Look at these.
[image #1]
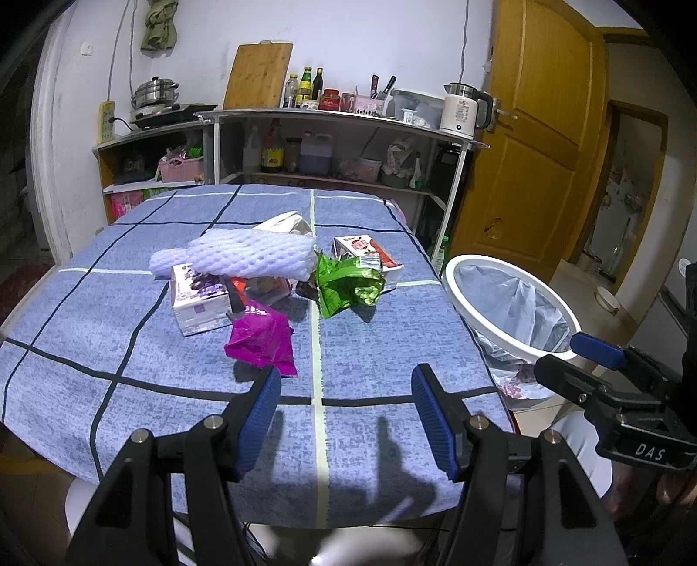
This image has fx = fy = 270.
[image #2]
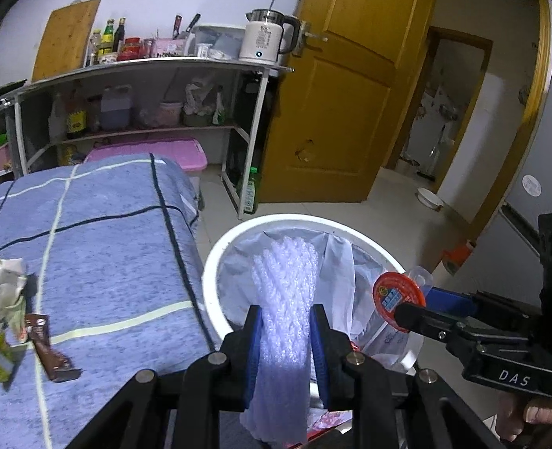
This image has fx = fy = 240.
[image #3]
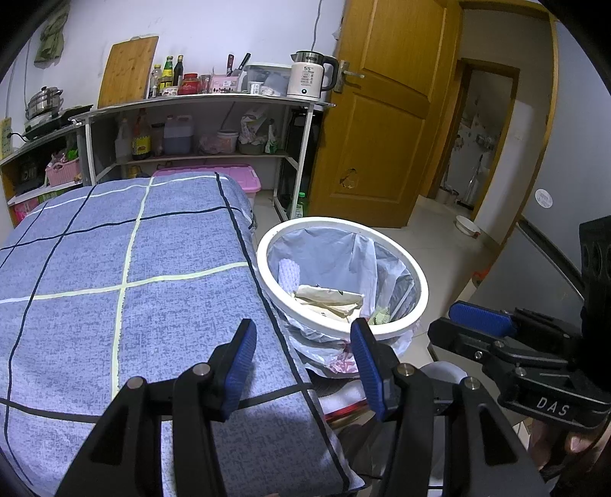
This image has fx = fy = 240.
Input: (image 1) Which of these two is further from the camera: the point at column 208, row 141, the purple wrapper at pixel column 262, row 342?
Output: The point at column 208, row 141.
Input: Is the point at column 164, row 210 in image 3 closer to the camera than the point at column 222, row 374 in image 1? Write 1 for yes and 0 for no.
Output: 0
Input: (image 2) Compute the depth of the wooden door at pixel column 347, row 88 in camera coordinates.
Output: 1012 millimetres.
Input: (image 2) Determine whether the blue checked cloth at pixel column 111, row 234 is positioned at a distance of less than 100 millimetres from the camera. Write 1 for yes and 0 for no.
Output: 0
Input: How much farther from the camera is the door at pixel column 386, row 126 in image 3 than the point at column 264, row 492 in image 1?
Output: 932 millimetres.
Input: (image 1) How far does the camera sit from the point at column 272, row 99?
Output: 982 millimetres.
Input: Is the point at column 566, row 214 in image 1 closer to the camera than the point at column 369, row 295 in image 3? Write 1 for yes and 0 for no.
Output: 0
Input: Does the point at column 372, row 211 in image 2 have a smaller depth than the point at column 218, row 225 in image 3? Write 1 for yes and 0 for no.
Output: 0
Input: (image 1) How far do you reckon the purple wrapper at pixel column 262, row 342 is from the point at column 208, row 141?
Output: 1003 millimetres.
